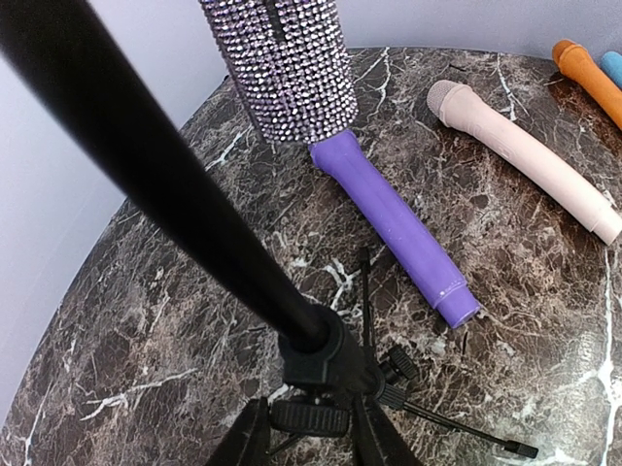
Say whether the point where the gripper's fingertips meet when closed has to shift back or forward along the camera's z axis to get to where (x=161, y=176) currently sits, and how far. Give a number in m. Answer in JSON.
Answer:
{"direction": "back", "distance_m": 0.059}

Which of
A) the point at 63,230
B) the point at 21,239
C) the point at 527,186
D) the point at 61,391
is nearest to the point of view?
the point at 527,186

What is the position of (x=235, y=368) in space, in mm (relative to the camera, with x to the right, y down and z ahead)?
(-55, 110, 254)

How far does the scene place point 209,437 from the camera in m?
0.23

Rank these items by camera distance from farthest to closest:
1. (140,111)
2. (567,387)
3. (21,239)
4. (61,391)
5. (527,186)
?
(21,239)
(61,391)
(527,186)
(567,387)
(140,111)

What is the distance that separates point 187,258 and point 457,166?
11.49 inches

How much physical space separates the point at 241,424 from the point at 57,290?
0.48m

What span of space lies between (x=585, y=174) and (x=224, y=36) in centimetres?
33.2

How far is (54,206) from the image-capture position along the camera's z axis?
0.38 metres

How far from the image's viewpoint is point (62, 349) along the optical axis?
1.086 ft

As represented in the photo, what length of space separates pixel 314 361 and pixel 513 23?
0.57 metres

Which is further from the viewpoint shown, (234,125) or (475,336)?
(234,125)

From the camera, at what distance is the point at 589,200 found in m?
0.20

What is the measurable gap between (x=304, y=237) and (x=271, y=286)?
249 mm

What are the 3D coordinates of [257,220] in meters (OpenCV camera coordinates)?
(-0.047, -0.013, 0.338)

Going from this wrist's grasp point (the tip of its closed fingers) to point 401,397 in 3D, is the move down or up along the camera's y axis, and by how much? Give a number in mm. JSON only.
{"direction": "down", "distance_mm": 35}

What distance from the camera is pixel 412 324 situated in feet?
0.75

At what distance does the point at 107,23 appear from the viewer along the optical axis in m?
0.38

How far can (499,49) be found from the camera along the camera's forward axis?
0.43 m

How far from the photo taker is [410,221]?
0.24 meters

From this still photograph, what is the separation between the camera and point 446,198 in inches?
10.91

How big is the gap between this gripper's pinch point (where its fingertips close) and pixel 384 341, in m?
0.15

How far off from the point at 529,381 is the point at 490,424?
40 millimetres

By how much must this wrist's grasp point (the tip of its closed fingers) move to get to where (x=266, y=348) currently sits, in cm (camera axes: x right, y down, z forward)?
(-3.1, 3.7, 16.4)

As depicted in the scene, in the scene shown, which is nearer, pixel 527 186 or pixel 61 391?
pixel 527 186

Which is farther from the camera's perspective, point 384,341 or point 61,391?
point 61,391

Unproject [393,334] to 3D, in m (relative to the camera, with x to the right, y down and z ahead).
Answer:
(0.066, 0.073, 0.230)
